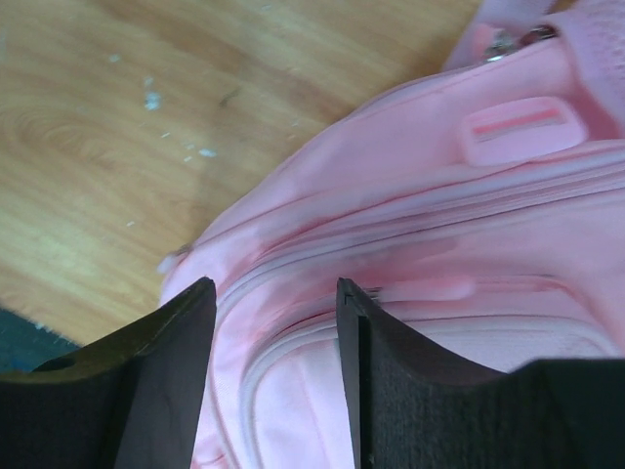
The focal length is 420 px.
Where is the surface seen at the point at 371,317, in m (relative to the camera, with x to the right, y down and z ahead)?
(0.014, 0.020, 0.103)

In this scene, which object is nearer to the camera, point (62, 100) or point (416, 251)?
point (416, 251)

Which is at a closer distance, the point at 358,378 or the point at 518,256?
the point at 358,378

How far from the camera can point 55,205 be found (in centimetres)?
27.5

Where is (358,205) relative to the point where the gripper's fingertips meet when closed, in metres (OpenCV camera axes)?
(0.030, -0.029, 0.005)

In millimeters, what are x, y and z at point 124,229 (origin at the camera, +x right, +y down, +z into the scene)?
(-126, -4, 275)

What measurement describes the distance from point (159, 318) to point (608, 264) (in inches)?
5.64

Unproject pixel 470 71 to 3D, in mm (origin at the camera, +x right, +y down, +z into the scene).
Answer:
(57, -59, 153)

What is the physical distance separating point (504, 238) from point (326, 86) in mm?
117

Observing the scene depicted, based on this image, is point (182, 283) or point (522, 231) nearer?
point (522, 231)

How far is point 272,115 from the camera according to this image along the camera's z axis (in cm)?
22.3

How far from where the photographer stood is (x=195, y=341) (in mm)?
115

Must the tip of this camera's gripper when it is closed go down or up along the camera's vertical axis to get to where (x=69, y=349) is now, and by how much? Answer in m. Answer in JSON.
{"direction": "down", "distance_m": 0.079}

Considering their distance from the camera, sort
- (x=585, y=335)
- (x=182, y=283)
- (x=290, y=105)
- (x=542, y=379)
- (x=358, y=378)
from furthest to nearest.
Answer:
(x=290, y=105), (x=182, y=283), (x=585, y=335), (x=358, y=378), (x=542, y=379)

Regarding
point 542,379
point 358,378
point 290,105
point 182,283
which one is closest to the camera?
point 542,379

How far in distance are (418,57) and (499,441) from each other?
19.3 cm

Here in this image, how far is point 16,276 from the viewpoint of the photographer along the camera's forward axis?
1.027 ft

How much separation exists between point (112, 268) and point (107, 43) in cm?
15.1

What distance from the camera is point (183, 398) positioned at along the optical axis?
101 mm

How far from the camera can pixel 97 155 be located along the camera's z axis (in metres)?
0.251

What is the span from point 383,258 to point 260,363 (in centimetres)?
6.4

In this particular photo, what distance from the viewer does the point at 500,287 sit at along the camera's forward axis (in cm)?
14.7

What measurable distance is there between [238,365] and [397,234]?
0.091 m

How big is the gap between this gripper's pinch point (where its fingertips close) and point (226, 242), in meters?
0.036

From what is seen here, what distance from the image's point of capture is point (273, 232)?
0.542 feet

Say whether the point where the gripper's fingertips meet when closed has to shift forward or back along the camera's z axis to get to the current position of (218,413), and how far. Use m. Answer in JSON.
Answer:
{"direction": "forward", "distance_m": 0.048}

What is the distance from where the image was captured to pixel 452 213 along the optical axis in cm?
14.4
